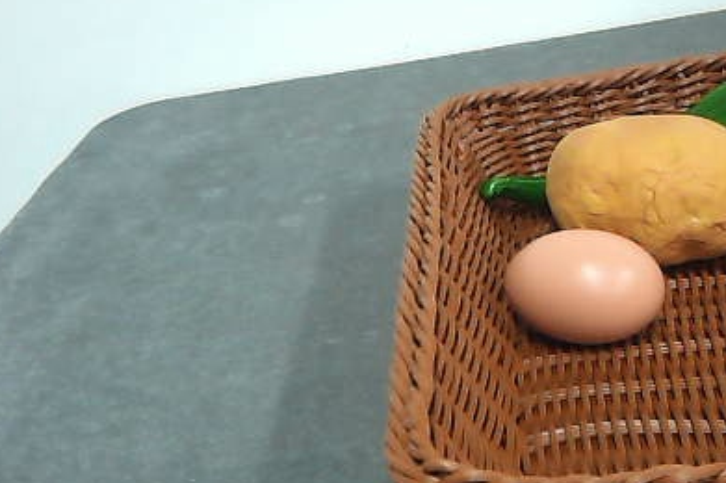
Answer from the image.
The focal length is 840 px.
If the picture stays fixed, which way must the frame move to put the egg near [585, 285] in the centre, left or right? Right.
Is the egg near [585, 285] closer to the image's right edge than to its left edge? Yes.
